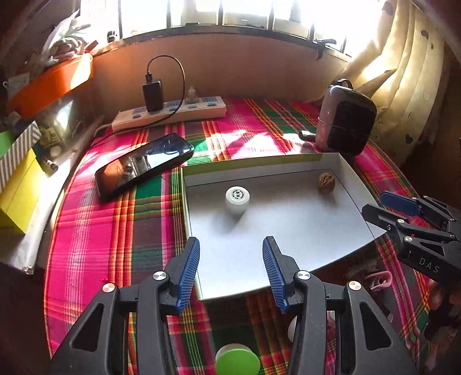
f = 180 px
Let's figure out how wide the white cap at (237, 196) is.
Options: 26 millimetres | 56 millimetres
26 millimetres
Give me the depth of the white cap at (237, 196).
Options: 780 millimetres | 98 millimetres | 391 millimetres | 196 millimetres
196 millimetres
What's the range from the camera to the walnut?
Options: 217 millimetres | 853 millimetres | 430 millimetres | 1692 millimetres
217 millimetres
